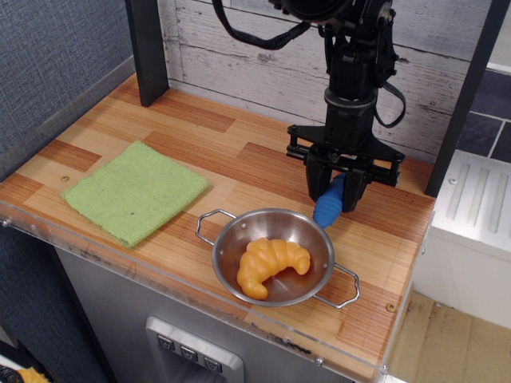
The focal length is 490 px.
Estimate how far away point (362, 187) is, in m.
0.415
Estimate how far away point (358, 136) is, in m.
0.394
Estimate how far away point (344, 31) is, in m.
0.332
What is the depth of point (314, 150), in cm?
42.8
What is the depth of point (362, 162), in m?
0.410
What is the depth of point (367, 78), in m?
0.366
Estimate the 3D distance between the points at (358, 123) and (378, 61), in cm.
5.4
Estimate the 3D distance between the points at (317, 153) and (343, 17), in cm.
14.2
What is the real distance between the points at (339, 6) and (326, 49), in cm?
9.3
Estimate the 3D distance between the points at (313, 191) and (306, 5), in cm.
20.0
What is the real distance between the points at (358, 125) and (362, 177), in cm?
4.6
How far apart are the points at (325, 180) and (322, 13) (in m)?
0.194
